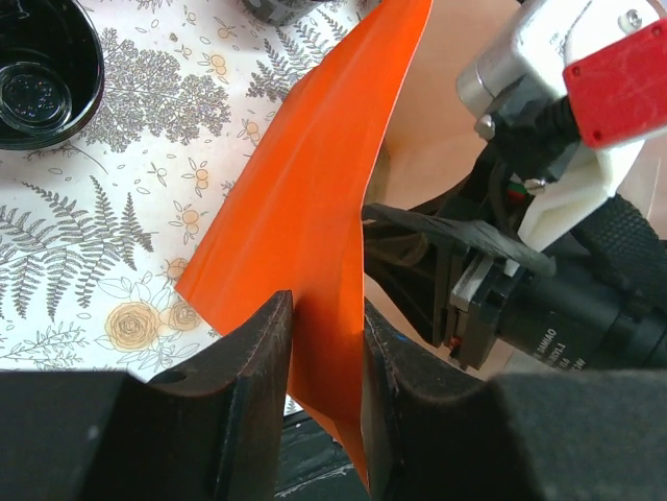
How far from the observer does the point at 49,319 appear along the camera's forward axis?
0.299 meters

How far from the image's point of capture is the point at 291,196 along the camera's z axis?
20.1cm

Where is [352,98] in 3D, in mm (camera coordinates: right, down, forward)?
(12, -70, 185)

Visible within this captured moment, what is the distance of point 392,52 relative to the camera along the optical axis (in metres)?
0.174

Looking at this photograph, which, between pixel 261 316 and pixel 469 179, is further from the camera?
pixel 469 179

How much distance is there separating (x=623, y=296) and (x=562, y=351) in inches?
1.10

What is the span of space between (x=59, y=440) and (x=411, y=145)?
381mm

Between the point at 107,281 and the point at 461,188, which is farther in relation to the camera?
the point at 107,281

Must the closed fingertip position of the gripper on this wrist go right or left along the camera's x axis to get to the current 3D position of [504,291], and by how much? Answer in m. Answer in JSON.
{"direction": "right", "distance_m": 0.063}

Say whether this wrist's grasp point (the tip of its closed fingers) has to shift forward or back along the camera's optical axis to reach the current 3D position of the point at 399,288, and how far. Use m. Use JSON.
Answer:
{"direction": "forward", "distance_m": 0.073}

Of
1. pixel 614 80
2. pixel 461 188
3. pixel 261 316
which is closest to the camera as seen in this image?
pixel 614 80

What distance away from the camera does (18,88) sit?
265 millimetres

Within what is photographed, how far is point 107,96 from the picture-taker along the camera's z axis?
1.003ft

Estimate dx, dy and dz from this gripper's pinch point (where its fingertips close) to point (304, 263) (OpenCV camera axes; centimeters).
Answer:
(-0.7, -1.4, 1.1)

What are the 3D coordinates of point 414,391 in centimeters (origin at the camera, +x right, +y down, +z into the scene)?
(1.4, 2.1, 6.3)

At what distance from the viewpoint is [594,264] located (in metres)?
0.145

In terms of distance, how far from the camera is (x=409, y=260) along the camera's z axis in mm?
185

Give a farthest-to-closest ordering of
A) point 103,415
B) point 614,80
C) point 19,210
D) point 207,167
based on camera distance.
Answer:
1. point 207,167
2. point 19,210
3. point 614,80
4. point 103,415

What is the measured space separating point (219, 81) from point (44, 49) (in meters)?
0.125

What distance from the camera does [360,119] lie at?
0.558 feet

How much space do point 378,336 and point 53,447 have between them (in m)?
0.077

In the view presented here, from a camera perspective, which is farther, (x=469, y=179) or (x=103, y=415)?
(x=469, y=179)

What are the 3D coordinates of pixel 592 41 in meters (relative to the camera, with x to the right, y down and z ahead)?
(0.064, -0.051, 0.096)

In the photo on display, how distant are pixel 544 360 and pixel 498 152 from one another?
93 mm

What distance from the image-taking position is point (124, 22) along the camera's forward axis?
0.307 meters

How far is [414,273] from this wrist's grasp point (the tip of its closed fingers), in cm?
7.0

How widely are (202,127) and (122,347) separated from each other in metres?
0.189
